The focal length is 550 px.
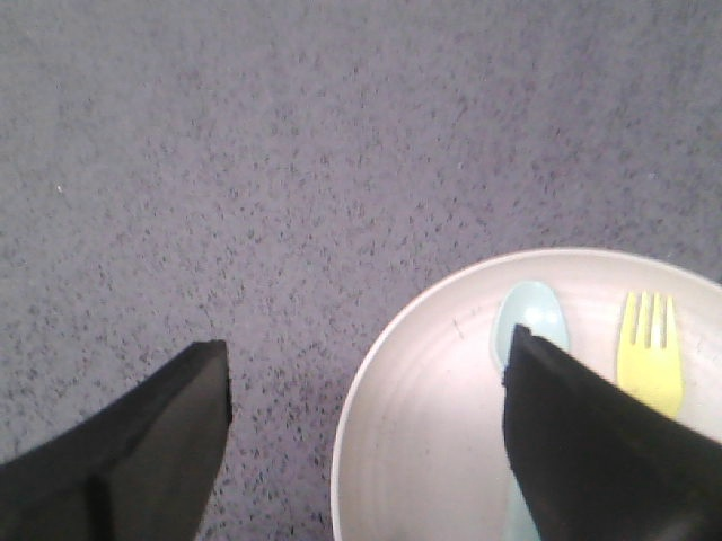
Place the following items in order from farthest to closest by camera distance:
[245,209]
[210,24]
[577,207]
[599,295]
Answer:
[210,24] → [245,209] → [577,207] → [599,295]

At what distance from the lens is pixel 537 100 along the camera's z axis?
0.34 m

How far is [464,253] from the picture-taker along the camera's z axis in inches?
11.50

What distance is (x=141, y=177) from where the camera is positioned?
35.1cm

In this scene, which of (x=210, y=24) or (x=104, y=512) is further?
(x=210, y=24)

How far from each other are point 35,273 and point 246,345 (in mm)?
140

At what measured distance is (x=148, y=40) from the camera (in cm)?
43.0

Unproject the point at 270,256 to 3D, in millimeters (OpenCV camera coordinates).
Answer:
(-51, 6, 306)

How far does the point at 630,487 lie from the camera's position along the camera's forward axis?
0.07 m

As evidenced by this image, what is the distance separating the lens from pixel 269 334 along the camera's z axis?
11.07 inches

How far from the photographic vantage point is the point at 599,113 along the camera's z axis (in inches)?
12.96

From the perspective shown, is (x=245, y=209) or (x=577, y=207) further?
(x=245, y=209)

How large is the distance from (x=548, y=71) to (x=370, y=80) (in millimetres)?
114

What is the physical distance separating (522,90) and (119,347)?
0.28m

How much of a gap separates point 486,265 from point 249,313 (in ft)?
0.41

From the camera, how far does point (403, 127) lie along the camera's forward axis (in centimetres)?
34.4

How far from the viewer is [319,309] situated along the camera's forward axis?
28.5 centimetres

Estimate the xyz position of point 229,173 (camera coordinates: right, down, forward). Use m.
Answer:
(-0.082, -0.045, 0.343)

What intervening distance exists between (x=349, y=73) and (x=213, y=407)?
1.022 ft

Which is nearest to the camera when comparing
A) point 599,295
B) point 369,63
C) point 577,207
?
point 599,295

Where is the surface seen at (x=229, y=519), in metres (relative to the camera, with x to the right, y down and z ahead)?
(-0.056, 0.117, 0.238)

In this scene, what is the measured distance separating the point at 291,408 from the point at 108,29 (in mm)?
354

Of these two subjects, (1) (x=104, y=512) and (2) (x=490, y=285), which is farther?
(2) (x=490, y=285)
